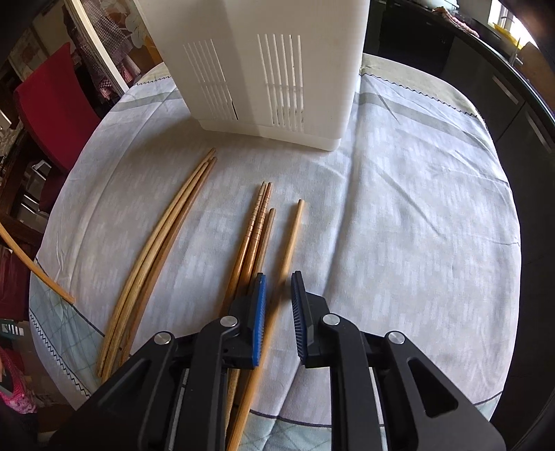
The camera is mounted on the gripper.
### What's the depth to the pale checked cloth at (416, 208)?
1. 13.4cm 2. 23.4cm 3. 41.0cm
1

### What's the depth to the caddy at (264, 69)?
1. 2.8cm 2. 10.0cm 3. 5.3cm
2

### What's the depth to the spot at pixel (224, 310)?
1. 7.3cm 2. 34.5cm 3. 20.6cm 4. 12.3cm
4

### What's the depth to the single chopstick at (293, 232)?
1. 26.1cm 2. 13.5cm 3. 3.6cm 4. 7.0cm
2

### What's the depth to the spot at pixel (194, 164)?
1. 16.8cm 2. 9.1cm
1

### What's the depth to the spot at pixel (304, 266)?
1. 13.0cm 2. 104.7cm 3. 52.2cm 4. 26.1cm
1

